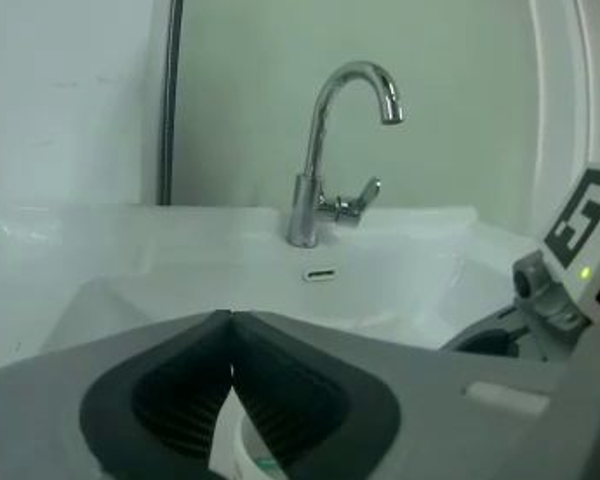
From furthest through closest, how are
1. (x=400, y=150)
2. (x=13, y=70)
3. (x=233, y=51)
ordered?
(x=400, y=150) → (x=233, y=51) → (x=13, y=70)

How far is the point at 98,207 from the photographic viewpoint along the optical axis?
312mm

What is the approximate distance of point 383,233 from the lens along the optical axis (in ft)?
1.620

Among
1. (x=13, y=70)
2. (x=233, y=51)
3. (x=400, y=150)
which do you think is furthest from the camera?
(x=400, y=150)

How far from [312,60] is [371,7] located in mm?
247

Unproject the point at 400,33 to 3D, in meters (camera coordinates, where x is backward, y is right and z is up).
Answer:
(-0.575, 0.303, 0.525)

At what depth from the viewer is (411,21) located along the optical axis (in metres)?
0.578

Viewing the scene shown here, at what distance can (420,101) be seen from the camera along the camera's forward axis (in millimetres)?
657

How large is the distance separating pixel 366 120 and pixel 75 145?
61.6 centimetres

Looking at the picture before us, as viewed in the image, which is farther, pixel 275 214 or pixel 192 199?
pixel 192 199

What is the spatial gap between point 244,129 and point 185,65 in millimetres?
182

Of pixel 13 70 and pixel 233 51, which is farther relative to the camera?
pixel 233 51

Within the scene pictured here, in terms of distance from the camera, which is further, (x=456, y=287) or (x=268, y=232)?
(x=456, y=287)

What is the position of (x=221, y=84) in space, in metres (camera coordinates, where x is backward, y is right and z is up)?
(-0.450, -0.147, 0.313)

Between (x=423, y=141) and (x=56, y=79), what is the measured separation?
846 mm

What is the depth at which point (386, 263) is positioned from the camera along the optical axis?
1.382 ft

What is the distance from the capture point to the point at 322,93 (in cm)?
32.4

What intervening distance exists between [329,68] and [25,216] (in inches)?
26.36

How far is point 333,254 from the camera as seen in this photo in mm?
398

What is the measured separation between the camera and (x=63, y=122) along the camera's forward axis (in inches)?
10.06

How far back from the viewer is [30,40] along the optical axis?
184 mm

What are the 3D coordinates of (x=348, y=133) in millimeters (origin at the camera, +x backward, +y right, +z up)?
(-598, 123, 247)

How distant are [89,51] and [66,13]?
0.274 ft
